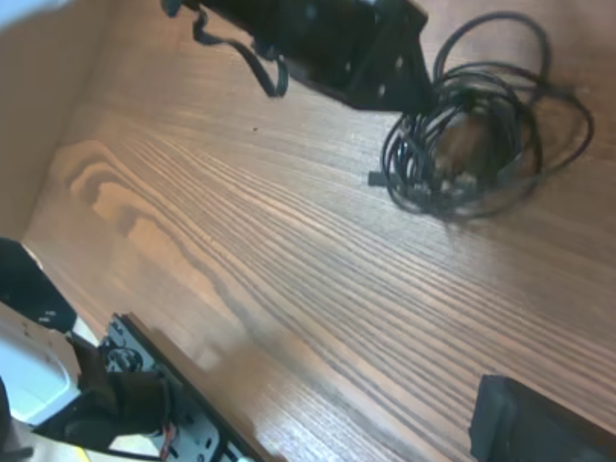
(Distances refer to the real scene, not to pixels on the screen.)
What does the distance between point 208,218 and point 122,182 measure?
208mm

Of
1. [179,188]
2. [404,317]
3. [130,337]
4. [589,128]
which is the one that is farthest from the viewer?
[179,188]

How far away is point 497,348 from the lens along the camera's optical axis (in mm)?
360

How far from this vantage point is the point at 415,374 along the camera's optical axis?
0.39 meters

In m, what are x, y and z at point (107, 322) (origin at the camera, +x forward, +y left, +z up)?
(0.641, 0.270, -0.124)

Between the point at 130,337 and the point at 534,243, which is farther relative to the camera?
the point at 130,337

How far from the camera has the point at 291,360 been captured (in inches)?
17.99

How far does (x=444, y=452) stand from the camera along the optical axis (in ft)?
1.20

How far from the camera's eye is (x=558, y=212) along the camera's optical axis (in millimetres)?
356

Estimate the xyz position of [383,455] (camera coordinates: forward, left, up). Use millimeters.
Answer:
(390, -56, -171)

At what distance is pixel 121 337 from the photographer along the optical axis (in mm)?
581

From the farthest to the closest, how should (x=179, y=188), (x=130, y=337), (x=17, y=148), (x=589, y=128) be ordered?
(x=17, y=148), (x=179, y=188), (x=130, y=337), (x=589, y=128)

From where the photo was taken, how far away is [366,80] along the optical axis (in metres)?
0.30

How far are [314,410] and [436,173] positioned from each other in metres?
0.22

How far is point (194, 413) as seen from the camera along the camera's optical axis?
0.48 meters

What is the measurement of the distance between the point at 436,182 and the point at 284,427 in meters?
0.25

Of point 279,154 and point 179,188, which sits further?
point 179,188

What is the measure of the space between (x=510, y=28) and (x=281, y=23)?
0.22 metres

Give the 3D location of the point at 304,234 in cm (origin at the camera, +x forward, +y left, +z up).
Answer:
(47.9, 0.5, -0.3)

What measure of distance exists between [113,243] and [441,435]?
0.50 metres

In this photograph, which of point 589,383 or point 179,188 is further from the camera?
point 179,188

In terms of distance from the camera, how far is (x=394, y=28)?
0.29 m

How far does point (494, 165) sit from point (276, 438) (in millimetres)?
295
